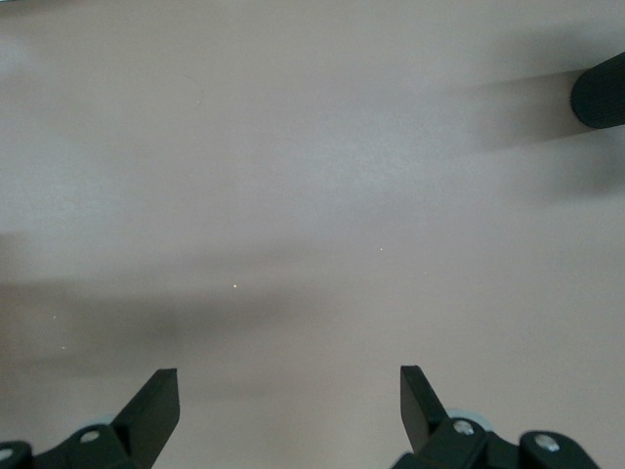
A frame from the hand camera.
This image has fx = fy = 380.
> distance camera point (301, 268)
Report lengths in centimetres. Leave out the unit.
61.9
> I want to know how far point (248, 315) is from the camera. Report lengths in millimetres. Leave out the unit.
628
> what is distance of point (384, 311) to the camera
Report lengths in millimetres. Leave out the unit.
624
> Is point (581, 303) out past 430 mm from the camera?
yes
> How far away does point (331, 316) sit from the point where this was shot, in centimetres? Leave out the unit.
62.6
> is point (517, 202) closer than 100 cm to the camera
yes
